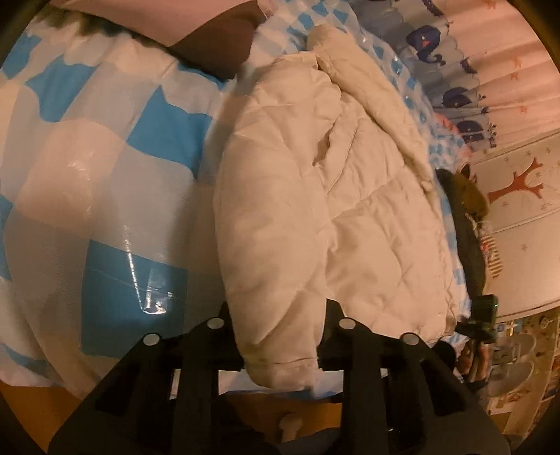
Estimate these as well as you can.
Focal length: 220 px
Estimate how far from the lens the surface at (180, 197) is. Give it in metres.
about 0.113 metres
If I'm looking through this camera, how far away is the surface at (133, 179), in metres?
about 0.096 metres
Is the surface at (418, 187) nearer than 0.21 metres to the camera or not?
no
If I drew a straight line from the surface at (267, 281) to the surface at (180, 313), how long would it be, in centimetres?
about 6.1 centimetres
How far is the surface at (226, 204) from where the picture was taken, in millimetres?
about 89 millimetres
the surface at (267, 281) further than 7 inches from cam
no
